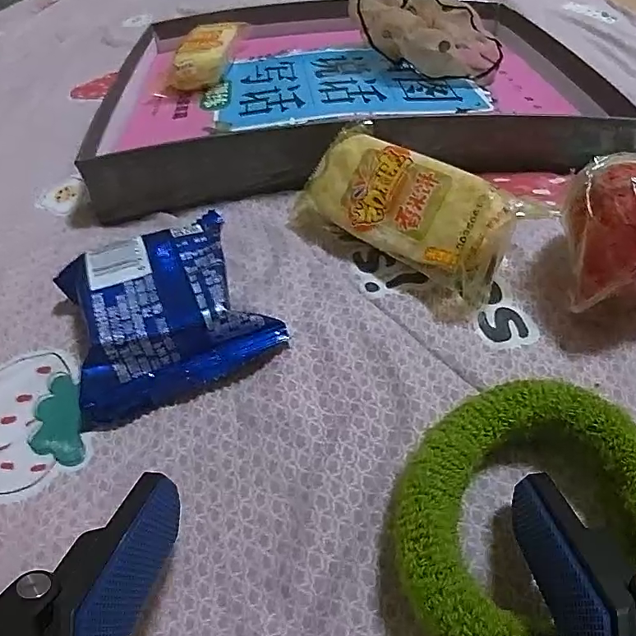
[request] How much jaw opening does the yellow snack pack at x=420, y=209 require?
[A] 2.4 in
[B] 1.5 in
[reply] [B] 1.5 in
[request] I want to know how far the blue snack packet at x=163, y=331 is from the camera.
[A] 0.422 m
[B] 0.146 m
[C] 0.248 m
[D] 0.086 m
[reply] [B] 0.146 m
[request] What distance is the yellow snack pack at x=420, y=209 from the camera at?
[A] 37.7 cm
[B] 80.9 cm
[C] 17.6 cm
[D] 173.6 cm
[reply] [C] 17.6 cm
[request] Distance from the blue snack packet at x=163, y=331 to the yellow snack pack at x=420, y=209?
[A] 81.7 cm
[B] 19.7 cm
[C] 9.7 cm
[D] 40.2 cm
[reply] [C] 9.7 cm
